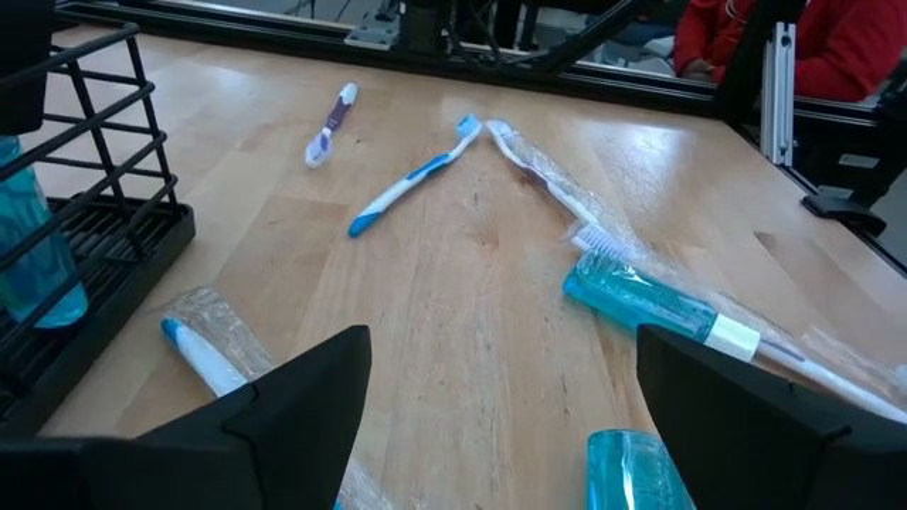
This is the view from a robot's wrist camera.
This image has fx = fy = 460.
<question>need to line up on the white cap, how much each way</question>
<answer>Right by 11.4 cm, down by 4.9 cm</answer>
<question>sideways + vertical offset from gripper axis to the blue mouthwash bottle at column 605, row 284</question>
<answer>Right by 6.4 cm, down by 3.5 cm</answer>
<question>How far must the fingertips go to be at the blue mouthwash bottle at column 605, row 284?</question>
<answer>13.8 cm</answer>
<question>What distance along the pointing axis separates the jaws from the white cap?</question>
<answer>8.5 cm</answer>
